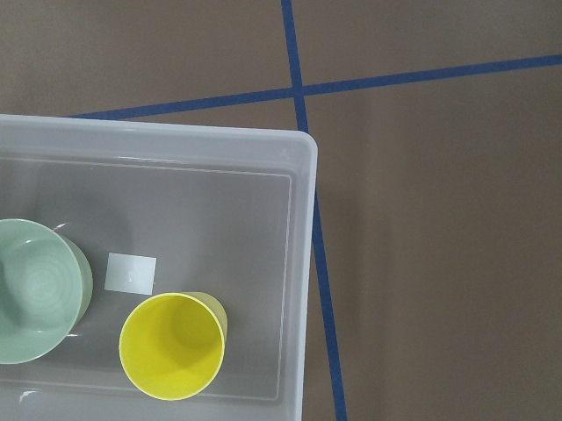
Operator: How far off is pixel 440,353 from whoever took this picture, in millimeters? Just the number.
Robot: 376
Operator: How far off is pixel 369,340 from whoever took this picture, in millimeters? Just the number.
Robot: 378
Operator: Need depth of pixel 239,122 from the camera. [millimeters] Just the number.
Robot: 395
